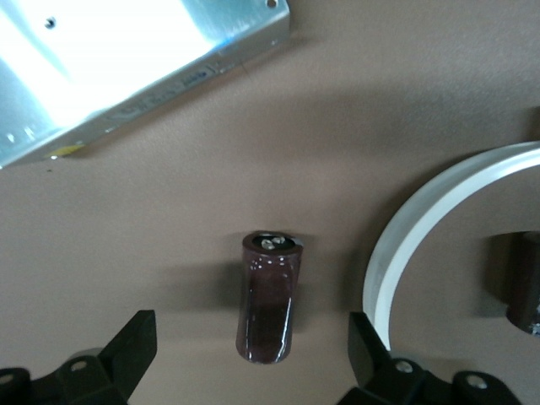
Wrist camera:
[INFO] true width of the dark brown capacitor at pixel [271, 296]: 25 mm
[INFO] the dark brown capacitor at pixel [271, 296] actual length: 66 mm
[INFO] the silvery metal plate at pixel [126, 67] observed depth: 118 mm
[INFO] the dark brown capacitor at pixel [271, 296] camera depth: 155 mm
